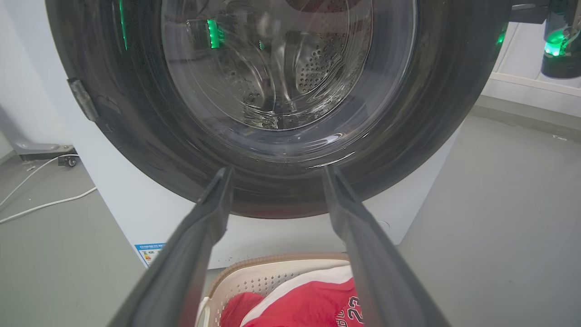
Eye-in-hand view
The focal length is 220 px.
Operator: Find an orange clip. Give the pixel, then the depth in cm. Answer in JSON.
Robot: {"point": null, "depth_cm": null}
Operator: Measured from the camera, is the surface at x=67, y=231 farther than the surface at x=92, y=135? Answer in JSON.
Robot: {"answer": true}
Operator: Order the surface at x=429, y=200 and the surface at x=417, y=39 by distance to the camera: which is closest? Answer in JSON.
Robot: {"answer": "surface at x=417, y=39"}
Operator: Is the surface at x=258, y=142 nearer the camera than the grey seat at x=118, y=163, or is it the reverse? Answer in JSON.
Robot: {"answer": null}
